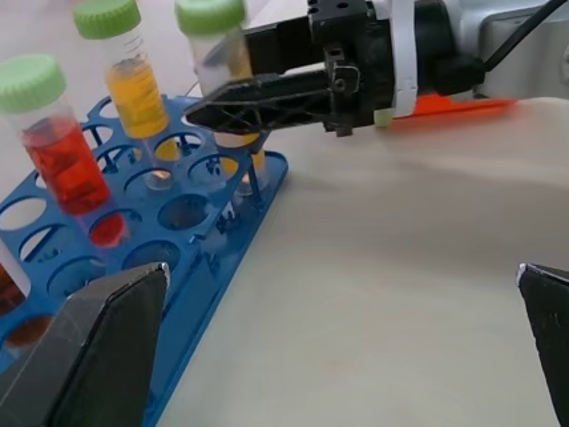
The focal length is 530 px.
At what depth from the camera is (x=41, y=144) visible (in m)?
0.260

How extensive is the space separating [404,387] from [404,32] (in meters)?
0.167

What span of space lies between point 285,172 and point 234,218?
0.192 feet

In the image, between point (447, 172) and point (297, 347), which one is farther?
point (447, 172)

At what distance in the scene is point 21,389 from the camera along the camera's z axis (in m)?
0.061

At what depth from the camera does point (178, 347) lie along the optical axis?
0.810ft

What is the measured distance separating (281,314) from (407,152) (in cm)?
15.3

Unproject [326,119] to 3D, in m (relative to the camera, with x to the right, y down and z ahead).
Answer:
(0.022, -0.050, 0.282)

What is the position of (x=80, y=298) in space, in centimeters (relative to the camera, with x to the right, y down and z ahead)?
(-3.0, 1.3, 7.8)

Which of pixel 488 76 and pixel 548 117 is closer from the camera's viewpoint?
pixel 488 76

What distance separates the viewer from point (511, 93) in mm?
272

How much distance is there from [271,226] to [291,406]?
126 millimetres

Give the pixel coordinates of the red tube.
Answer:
[447, 105]

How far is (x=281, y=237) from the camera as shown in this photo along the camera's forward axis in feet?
1.059

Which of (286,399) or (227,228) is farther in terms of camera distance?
(227,228)

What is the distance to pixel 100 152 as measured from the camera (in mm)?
329

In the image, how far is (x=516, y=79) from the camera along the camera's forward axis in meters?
0.264

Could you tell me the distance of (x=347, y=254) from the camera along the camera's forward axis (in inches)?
11.83
